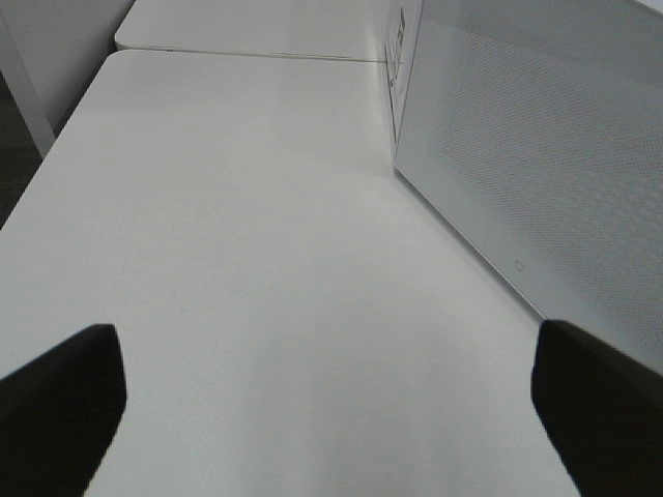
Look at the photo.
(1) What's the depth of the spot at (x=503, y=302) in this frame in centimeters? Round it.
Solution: about 43 cm
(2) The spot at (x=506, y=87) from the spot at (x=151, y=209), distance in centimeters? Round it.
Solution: about 33 cm
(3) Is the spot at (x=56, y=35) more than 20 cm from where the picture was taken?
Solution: yes
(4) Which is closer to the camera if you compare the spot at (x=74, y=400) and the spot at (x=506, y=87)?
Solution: the spot at (x=74, y=400)
